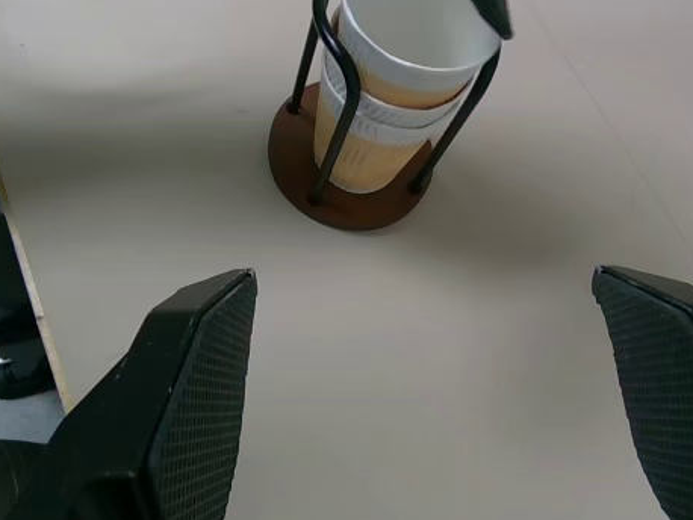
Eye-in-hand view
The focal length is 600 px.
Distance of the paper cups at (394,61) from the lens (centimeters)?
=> 22.7 centimeters
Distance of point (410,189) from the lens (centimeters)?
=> 35.7 centimeters
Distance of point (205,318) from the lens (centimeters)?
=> 7.8 centimeters
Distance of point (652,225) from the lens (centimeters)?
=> 39.9 centimeters
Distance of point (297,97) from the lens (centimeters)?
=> 35.3 centimeters
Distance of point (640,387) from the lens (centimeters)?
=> 8.9 centimeters
